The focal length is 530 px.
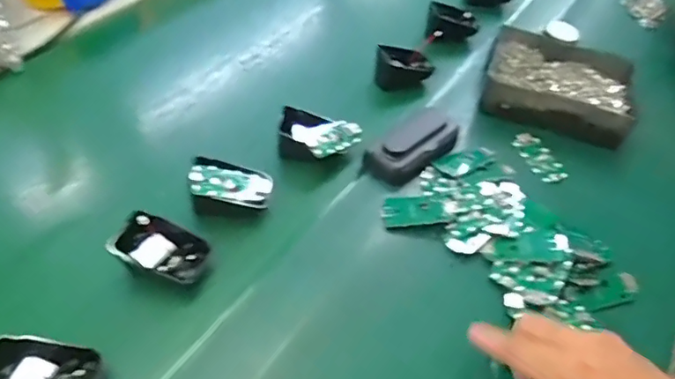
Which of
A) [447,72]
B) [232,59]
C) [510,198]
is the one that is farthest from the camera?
[447,72]

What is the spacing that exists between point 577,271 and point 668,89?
377 millimetres

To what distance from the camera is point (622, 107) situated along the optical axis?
1.869 ft

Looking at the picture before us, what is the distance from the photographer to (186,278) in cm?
42.0

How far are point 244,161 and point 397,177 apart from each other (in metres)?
0.232

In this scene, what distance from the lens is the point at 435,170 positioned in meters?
0.512

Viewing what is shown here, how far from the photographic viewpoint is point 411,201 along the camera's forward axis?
48.2 centimetres

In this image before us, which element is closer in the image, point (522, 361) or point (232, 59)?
point (522, 361)

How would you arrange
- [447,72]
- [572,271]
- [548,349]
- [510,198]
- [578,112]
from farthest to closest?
1. [447,72]
2. [578,112]
3. [510,198]
4. [572,271]
5. [548,349]

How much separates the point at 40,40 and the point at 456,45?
51.2 cm

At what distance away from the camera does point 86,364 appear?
1.184ft

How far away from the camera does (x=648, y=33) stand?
74.4 cm

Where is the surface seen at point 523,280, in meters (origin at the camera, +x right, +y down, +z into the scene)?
(0.154, 0.075, 0.435)

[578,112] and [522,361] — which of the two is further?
[578,112]

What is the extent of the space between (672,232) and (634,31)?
289mm

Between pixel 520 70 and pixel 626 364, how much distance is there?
15.73 inches

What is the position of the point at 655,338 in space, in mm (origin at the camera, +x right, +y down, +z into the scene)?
(474, 223, 788)

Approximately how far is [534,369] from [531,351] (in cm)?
1.1

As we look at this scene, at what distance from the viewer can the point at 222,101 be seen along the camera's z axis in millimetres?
630

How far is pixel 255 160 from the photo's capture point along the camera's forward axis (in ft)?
2.143

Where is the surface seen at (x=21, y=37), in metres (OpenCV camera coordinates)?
(-0.375, -0.180, 0.626)

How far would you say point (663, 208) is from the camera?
2.389 feet

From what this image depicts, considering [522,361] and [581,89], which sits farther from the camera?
[581,89]
